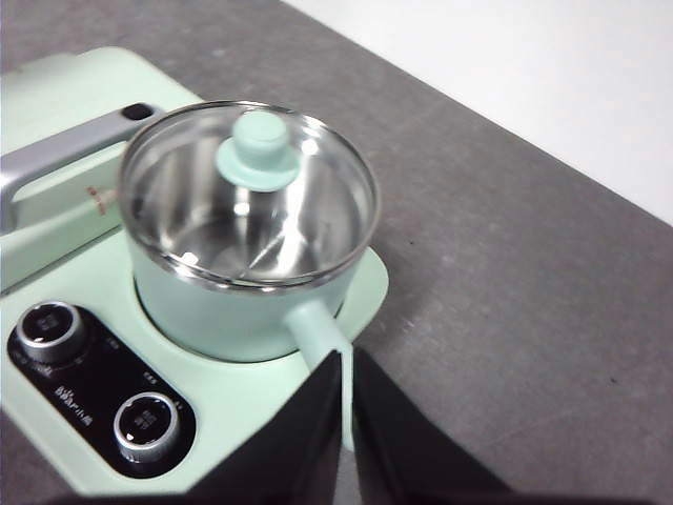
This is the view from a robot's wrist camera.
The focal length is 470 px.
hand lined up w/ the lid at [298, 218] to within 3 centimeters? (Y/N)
N.
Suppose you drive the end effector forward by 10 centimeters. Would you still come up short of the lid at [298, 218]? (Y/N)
Y.
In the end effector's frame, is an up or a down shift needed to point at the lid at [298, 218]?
Down.
